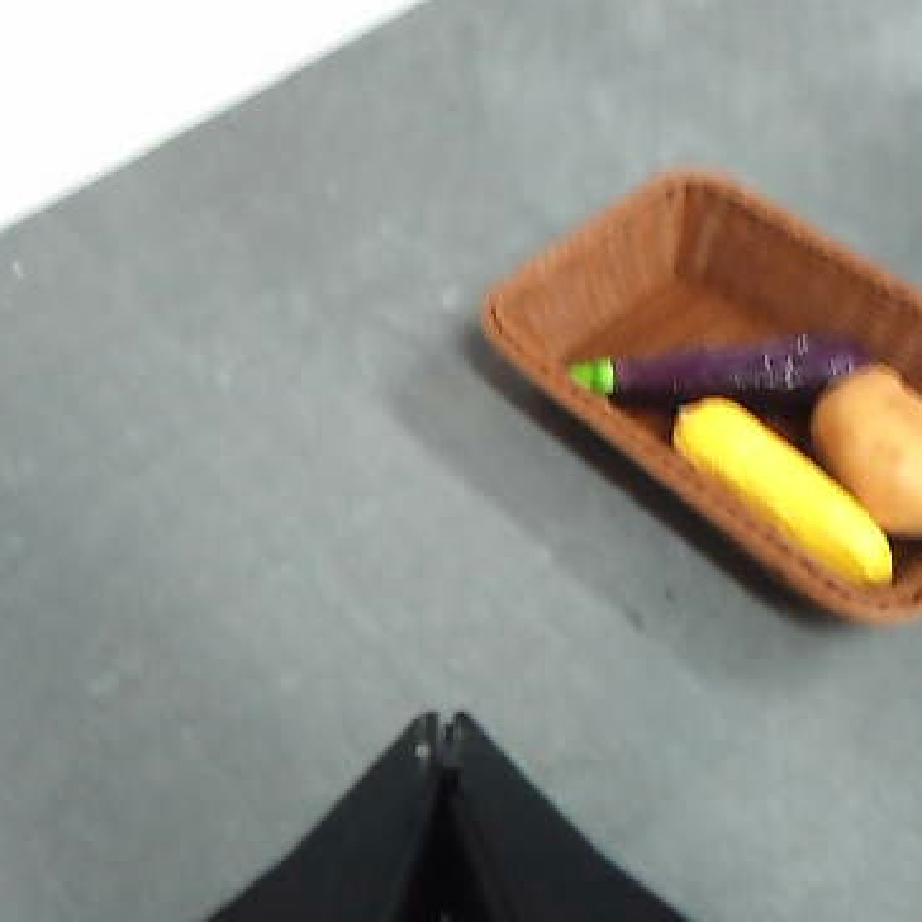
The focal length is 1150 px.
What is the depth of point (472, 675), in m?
0.590
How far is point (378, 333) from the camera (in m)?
0.745
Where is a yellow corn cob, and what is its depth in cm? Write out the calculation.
Location: (718, 434)
Opposite edges: (682, 408), (889, 566)
Apparent size = √((889 - 682)² + (566 - 408)²) = 260 px
True size ≈ 13.6 cm
Depth = focal length × true size / apparent size = 1150 × 13.6 / 260 = 60.2 cm
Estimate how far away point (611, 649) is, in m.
0.595
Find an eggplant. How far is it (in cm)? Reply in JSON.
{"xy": [791, 366], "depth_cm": 64.9}
